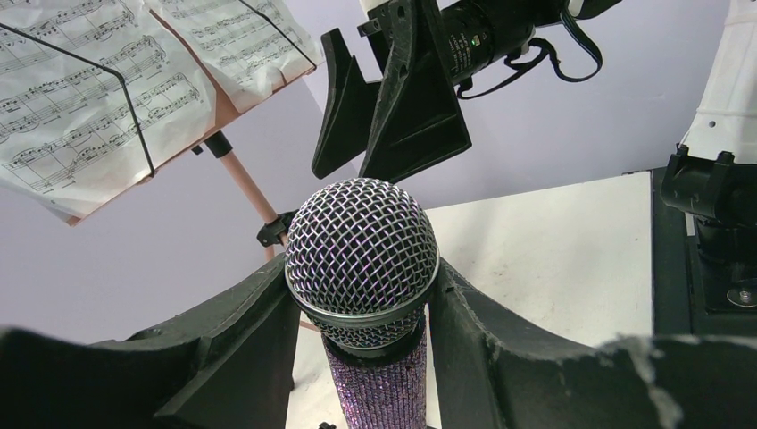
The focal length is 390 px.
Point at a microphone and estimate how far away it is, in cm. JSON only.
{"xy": [361, 267], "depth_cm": 10.3}
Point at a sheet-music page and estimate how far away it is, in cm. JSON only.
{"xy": [71, 154], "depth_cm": 31.3}
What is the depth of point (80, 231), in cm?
62.5
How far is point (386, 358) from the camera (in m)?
0.129
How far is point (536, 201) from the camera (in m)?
0.789
